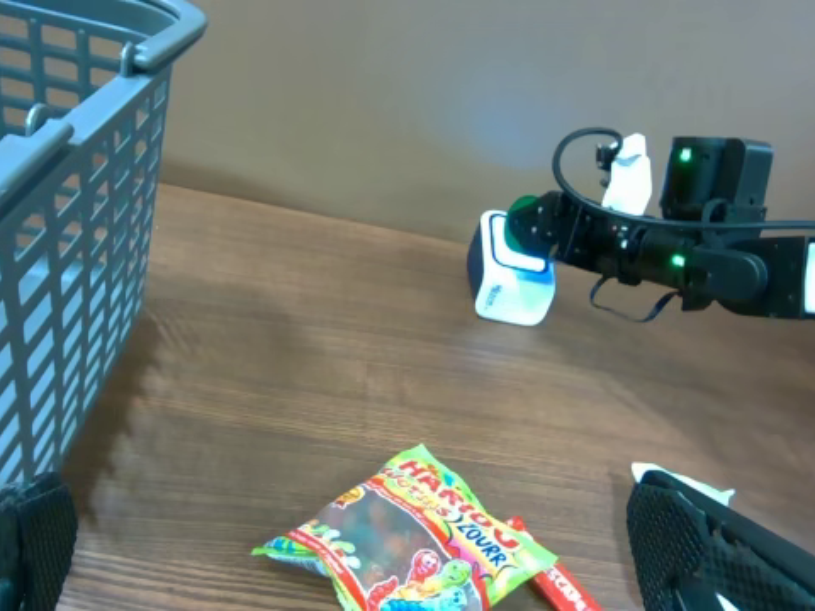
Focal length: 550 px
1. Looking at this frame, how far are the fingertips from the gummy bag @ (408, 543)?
29.6 centimetres
